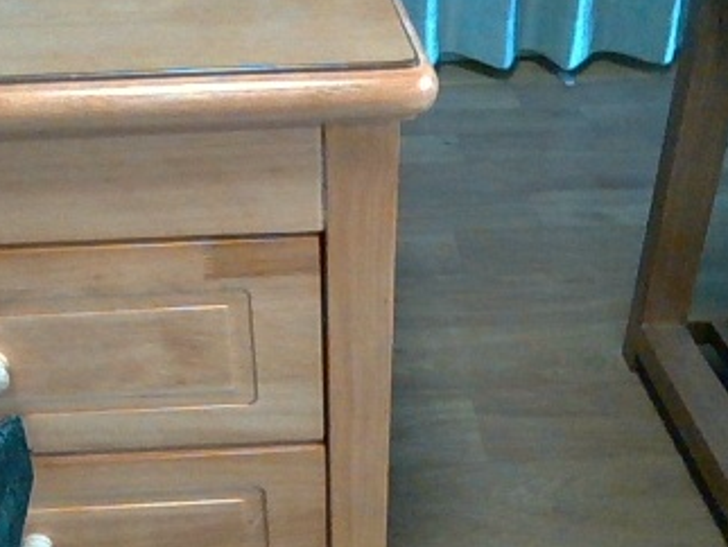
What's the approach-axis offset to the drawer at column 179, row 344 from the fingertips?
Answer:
32.7 cm
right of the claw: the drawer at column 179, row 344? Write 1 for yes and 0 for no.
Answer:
0
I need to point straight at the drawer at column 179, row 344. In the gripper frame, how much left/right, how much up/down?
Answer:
left: 8.4 cm and down: 23.2 cm
